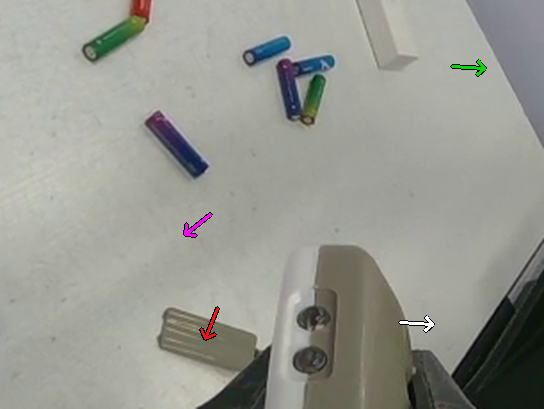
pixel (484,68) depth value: 72.8 cm
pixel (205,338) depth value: 38.9 cm
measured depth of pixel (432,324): 52.7 cm
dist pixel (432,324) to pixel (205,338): 21.2 cm
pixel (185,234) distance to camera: 41.1 cm
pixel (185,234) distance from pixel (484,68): 44.7 cm
